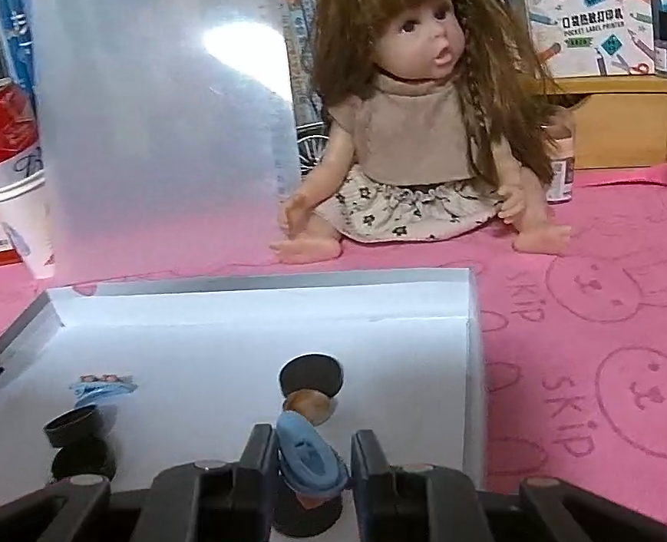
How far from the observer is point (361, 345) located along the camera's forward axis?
12.47 inches

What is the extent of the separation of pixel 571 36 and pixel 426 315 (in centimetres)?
28.6

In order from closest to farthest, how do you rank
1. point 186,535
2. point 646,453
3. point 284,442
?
point 186,535, point 284,442, point 646,453

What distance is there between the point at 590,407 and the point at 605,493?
5.3cm

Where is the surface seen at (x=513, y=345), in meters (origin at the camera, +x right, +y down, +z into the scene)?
(0.100, 0.040, 0.304)

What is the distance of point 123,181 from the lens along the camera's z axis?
17.78 inches

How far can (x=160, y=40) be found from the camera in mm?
439

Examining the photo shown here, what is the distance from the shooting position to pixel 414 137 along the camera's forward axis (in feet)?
1.323

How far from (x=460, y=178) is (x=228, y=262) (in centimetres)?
18.7

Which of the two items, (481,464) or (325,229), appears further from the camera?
(325,229)

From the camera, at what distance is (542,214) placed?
0.383m

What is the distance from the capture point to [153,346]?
0.348m

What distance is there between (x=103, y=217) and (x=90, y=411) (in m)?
0.220

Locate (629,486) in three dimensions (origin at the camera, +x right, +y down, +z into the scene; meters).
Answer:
(0.128, 0.090, 0.210)

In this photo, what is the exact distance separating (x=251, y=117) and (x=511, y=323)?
0.844ft

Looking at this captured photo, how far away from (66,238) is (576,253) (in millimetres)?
405

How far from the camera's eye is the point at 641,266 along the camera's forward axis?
0.347 m

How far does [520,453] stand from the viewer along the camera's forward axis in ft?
0.786

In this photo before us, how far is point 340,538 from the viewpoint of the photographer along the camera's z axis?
213mm

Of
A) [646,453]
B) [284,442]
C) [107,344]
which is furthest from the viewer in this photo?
[107,344]

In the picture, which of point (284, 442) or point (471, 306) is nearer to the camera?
point (284, 442)

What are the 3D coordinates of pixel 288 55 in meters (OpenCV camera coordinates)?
(-0.035, -0.175, 0.440)

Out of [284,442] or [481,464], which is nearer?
[284,442]
